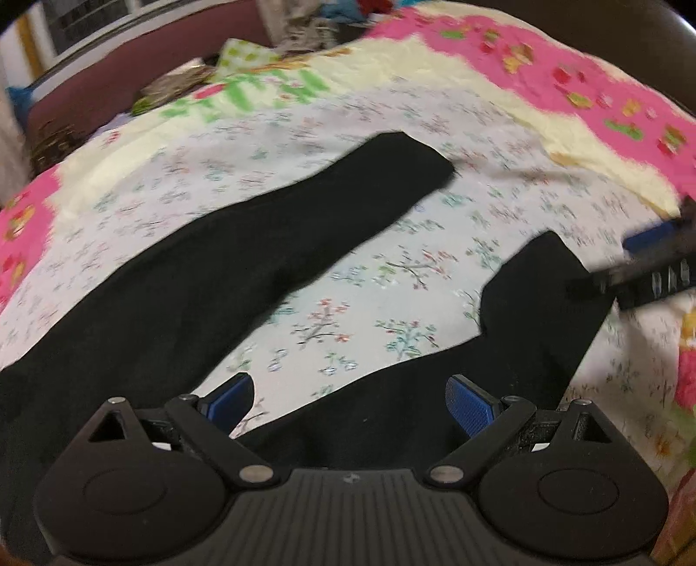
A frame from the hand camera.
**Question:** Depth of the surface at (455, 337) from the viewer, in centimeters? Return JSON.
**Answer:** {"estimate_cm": 26.1}

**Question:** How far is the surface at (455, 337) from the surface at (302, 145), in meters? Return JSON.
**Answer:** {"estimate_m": 0.321}

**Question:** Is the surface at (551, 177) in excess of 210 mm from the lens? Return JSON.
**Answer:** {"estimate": true}

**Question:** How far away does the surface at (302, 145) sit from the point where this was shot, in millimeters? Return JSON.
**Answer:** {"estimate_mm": 403}

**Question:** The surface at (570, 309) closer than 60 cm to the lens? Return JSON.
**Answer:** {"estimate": true}

